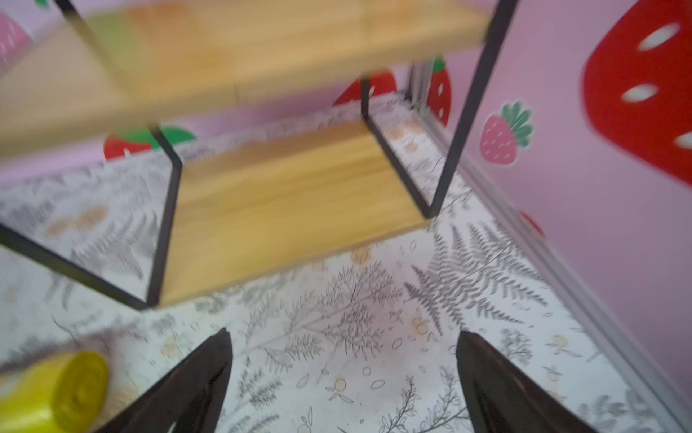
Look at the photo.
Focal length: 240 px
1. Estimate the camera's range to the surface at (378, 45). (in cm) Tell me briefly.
Estimated at 12.9 centimeters.
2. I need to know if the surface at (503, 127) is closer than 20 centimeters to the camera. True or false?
false
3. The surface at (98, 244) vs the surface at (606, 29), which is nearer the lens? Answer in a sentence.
Pretty sure it's the surface at (606, 29).
